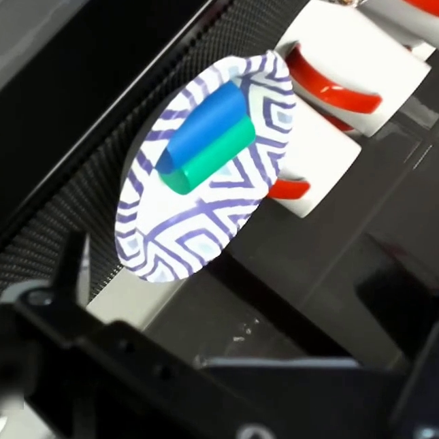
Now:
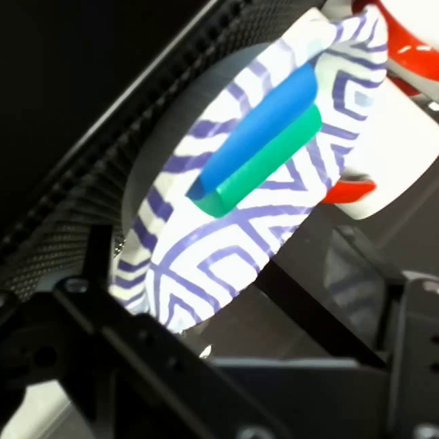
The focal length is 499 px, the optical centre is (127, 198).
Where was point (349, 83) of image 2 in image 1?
[272, 106]
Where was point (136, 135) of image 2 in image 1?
[129, 127]
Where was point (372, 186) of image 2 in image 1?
[307, 185]
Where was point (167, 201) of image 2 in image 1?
[148, 159]
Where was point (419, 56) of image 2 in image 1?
[336, 93]
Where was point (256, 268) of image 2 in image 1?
[220, 246]
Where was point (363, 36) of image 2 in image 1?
[268, 68]
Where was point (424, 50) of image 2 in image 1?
[338, 89]
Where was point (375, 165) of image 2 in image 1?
[307, 170]
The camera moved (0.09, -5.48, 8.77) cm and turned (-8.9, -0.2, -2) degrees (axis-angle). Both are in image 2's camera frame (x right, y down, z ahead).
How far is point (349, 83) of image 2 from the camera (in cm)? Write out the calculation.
Same point in image 1: (272, 106)
Lens distortion: small
With the camera's turn undone = (272, 106) rotated by (8.9, 0.2, 2) degrees = (285, 28)
Parallax in x = 285 - 349 = -64 px
Pixels from centre = 285 - 127 = 158 px
Depth = (focal length × move right - pixels from centre × move ahead) / parallax = (499 × 0.09 - 158 × 8.77) / (-64) = (44.91 - 1385.66) / (-64) = -1340.75 / (-64) = 20.9 cm
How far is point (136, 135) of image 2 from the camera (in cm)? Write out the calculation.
Same point in image 1: (129, 127)
Lens distortion: small
With the camera's turn undone = (129, 127) rotated by (8.9, 0.2, 2) degrees = (135, 46)
Parallax in y = 46 - 135 = -89 px
Pixels from centre = 46 - 198 = -152 px
Depth = (focal length × move down - pixels from centre × move ahead) / parallax = (499 × (-5.48) - (-152) × 8.77) / (-89) = (-2734.52 - (-1333.04)) / (-89) = -1401.48 / (-89) = 15.7 cm
